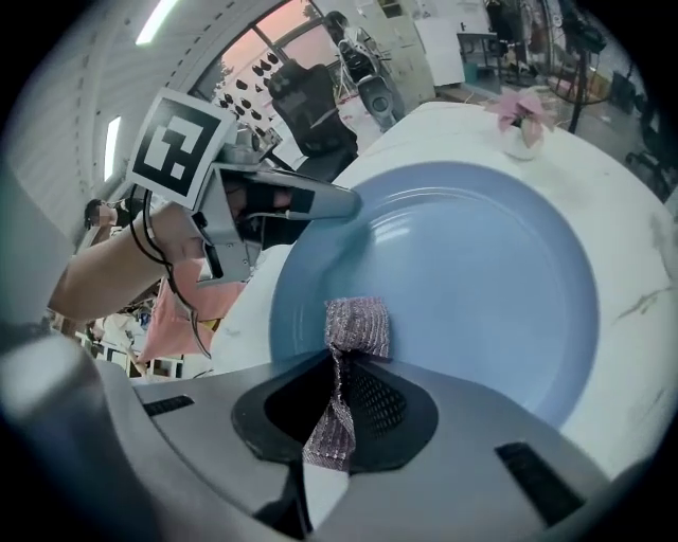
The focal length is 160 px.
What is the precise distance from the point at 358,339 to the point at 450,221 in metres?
0.13

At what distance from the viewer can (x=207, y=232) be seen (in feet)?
0.30

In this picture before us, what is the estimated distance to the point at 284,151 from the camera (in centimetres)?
237.3

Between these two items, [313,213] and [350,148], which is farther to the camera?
[350,148]

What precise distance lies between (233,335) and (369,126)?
289.2 cm

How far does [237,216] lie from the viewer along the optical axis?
0.11m

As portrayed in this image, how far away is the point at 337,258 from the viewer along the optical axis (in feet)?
0.55

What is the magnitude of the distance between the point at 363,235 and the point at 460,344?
0.13m

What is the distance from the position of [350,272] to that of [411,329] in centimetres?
7.8

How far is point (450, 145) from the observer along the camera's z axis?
16.0 cm

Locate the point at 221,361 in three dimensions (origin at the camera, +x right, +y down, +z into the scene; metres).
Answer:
(-0.194, 0.144, 0.208)

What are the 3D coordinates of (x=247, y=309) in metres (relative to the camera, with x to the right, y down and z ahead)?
(-0.142, 0.055, 0.222)

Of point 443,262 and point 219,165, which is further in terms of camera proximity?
point 443,262

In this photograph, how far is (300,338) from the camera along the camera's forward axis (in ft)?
0.47

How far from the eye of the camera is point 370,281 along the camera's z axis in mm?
146

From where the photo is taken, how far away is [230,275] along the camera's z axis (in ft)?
0.46

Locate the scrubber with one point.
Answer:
(355, 328)

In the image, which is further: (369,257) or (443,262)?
(369,257)
